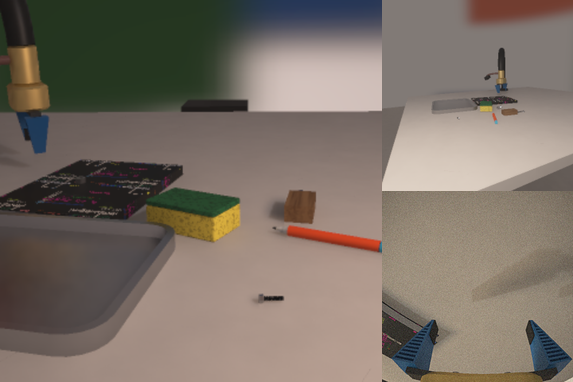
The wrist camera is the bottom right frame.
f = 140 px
How far is the point at (x=471, y=343) from me, looking through this camera? about 21.2cm
What distance is the point at (x=496, y=330) from the camera at? about 19.3cm
depth of the point at (x=540, y=242) about 12.1cm
With the point at (x=421, y=252) as zero, what's the depth of the point at (x=389, y=305)? about 4.1cm
Looking at this photo, what's the depth of the point at (x=384, y=225)? about 11.0cm
what depth is the point at (x=494, y=292) at about 15.5cm
Give the 3D distance separating the point at (x=384, y=225) and the point at (x=471, y=343). about 20.6cm
